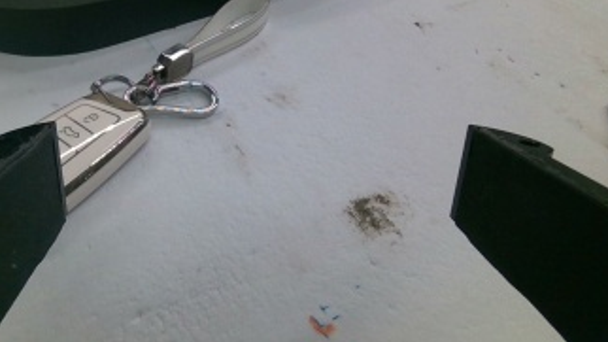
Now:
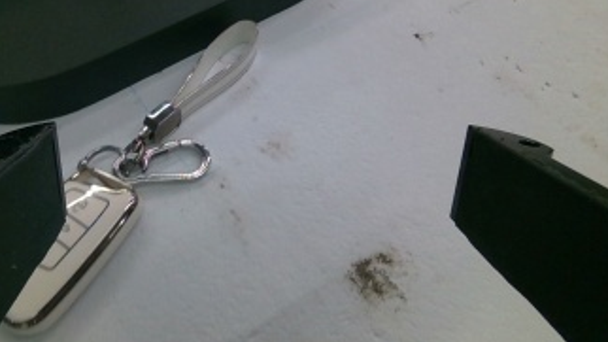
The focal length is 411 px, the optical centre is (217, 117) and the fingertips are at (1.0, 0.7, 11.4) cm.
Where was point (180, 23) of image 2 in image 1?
out of view
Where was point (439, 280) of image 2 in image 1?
[433, 222]
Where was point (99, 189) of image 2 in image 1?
[110, 108]
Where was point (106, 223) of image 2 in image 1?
[115, 135]
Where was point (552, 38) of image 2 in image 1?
[541, 39]
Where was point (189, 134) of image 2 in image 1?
[199, 78]
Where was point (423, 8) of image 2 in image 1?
[424, 3]
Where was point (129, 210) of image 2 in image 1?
[138, 128]
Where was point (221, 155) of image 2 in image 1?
[229, 100]
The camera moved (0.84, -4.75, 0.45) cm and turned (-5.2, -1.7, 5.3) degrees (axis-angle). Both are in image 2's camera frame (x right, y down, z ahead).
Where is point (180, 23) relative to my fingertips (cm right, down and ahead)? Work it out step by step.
Same point in image 1: out of view, so can't triangulate
Depth by eye ≈ 22.1 cm
Right of the camera = (x - centre x) * depth / focal length = (180 - 217) * 22.1 / 411 = -2.0 cm
Down from the camera = (y - centre y) * depth / focal length = (23 - 117) * 22.1 / 411 = -5.1 cm
From the fingertips = (right, down, depth) - fingertips = (-2.0, -5.1, 22.1) - (1.0, 0.7, 11.4) = (-3.0, -5.8, 10.7) cm
Between the fingers? no
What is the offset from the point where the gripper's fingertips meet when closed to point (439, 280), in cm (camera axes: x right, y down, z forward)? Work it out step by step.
Same point in image 1: (433, 222)
Lens distortion: small
Corrected for the turn = (433, 222) rotated by (5.2, 1.7, -5.3) degrees = (452, 164)
Shift in y = 164 - 280 = -116 px
Pixels from centre = 164 - 117 = 47 px
Depth = (focal length * move down - pixels from centre * move ahead) / shift = (411 * (-4.75) - 47 * 0.45) / (-116) = (-1952.25 - 21.15) / (-116) = -1973.4 / (-116) = 17.0 cm
Right of the camera = (x - centre x) * depth / focal length = (439 - 217) * 17.0 / 411 = 9.2 cm
Down from the camera = (y - centre y) * depth / focal length = (280 - 117) * 17.0 / 411 = 6.7 cm
From the fingertips = (right, down, depth) - fingertips = (9.2, 6.7, 17.0) - (1.0, 0.7, 11.4) = (8.2, 6.0, 5.6) cm
Between the fingers? no
